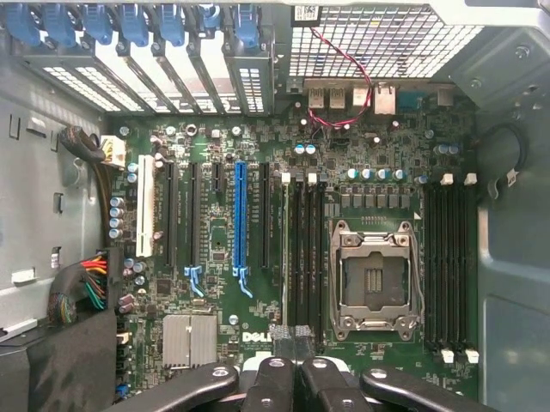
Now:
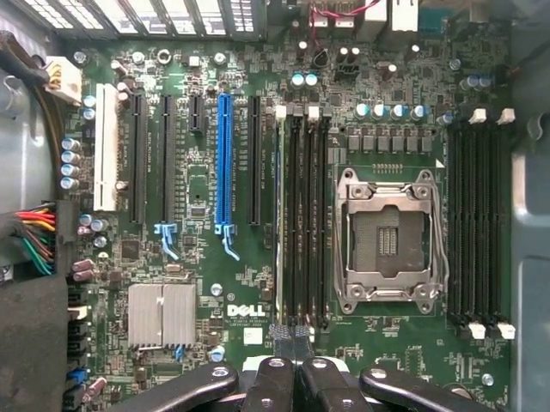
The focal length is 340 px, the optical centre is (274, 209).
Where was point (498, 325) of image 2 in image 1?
[466, 351]
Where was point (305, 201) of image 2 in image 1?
[306, 247]
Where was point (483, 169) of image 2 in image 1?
[453, 221]
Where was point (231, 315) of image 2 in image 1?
[245, 341]
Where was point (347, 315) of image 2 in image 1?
[341, 341]
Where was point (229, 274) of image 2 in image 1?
[243, 307]
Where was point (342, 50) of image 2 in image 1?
[335, 126]
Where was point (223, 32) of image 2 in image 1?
[239, 109]
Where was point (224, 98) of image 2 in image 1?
[240, 165]
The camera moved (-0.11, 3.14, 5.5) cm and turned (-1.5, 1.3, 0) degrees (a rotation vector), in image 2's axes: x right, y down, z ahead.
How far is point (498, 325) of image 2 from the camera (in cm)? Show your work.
Same point in image 1: (466, 351)
Lens distortion: small
With the camera's turn undone = (466, 351) rotated by (1.5, -1.3, 0) degrees = (454, 339)
Parallax in x = 454 − 498 = -44 px
Pixels from centre = 454 − 274 = 180 px
Depth = (focal length × move right − pixels from centre × move ahead) / parallax = (340 × (-0.11) − 180 × 5.5) / (-44) = (-37.4 − 990) / (-44) = -1027.4 / (-44) = 23.4 cm
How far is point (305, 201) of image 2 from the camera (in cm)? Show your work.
Same point in image 1: (306, 247)
Lens distortion: small
With the camera's turn undone = (306, 247) rotated by (1.5, -1.3, 0) degrees = (298, 238)
Parallax in y = 238 − 201 = 37 px
Pixels from centre = 238 − 209 = 29 px
Depth = (focal length × move down − pixels from centre × move ahead) / parallax = (340 × 3.14 − 29 × 5.5) / 37 = (1067.6 − 159.5) / 37 = 908.1 / 37 = 24.5 cm
